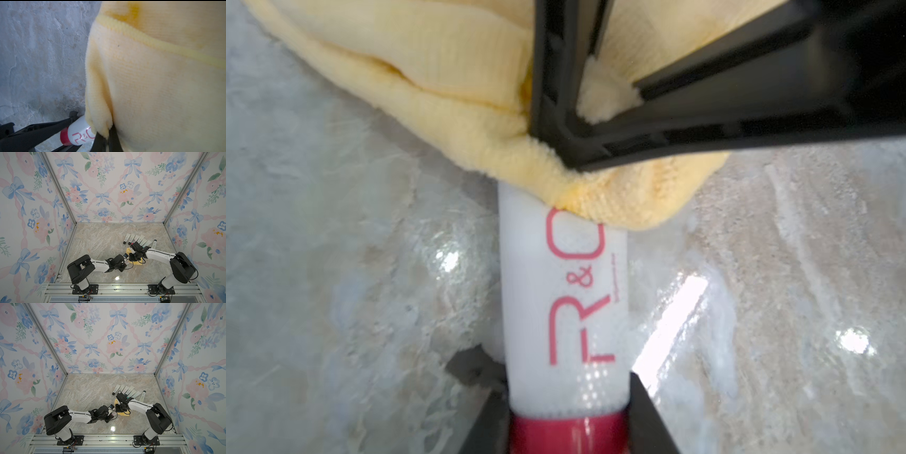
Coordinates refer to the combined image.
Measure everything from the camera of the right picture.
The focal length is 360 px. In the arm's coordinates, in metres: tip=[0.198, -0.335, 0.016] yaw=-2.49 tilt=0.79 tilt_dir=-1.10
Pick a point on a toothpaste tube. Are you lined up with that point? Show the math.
Toothpaste tube: pixel (563, 301)
Going straight down, the gripper lands at: (571, 381)
Gap right in the picture: about -0.006 m
Gap up in the picture: about 0.020 m
Picture right, in the arm's axes = (cos(yaw), sin(yaw)) = (cos(-2.49), sin(-2.49)) = (-0.795, -0.606)
Picture up, in the arm's axes = (-sin(yaw), cos(yaw)) = (0.606, -0.795)
Move = gap right * picture right + gap up * picture up = -0.006 * (-0.795, -0.606) + 0.020 * (0.606, -0.795) = (0.017, -0.012) m
New position = tip + move = (0.198, -0.335) + (0.017, -0.012) = (0.215, -0.347) m
Length of the move = sqrt(0.017^2 + (-0.012)^2) = 0.021 m
Lined up (within 0.02 m)? 0.021 >= 0.02, so no
